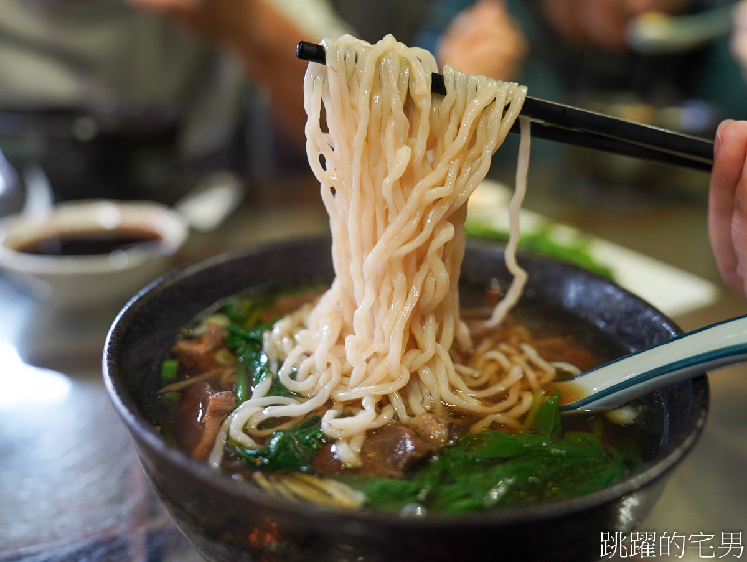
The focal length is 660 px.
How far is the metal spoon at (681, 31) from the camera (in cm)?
70.7
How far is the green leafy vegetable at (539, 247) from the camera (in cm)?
41.0
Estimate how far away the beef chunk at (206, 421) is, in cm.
21.8
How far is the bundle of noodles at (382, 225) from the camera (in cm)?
22.7
